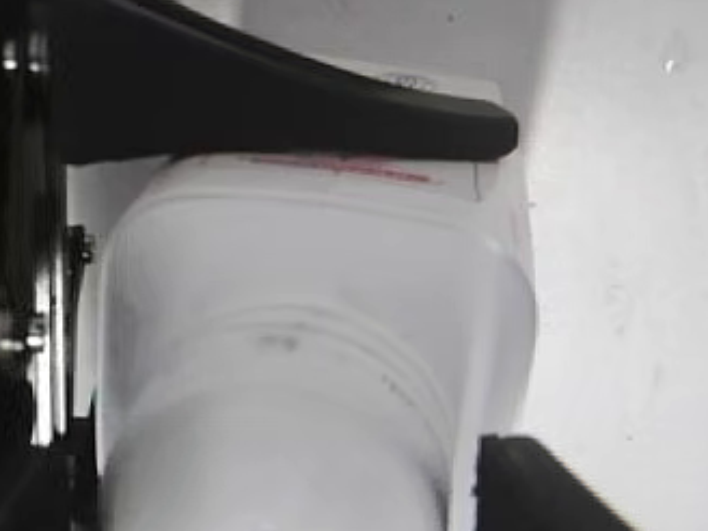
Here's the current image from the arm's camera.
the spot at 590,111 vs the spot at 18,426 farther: the spot at 590,111
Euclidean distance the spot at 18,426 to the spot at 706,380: 5.8 inches
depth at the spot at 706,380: 9.3 inches
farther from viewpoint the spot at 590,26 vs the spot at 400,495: the spot at 590,26
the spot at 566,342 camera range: 9.4 inches
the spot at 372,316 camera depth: 5.0 inches
